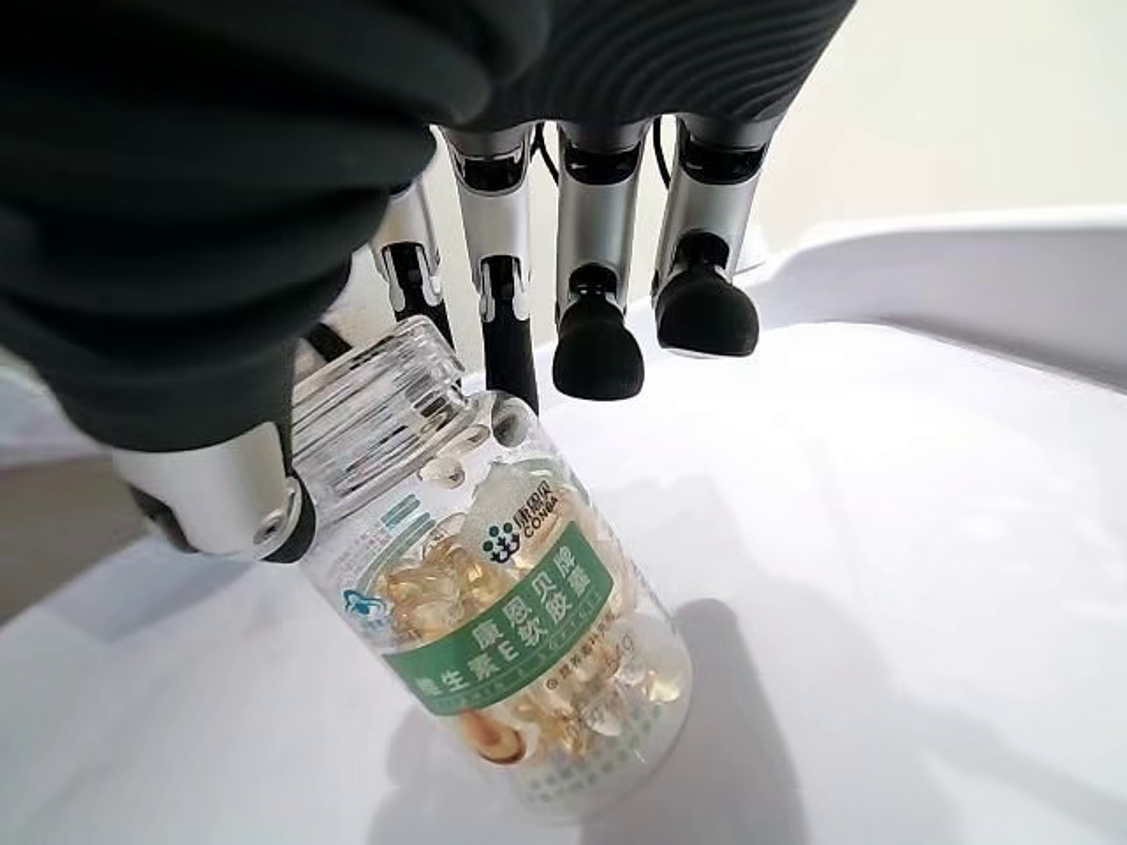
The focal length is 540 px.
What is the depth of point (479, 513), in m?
0.08
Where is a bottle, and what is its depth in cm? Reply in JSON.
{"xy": [513, 653], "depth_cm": 8.2}
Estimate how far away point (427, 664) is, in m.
0.08
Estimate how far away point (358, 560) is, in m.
0.08
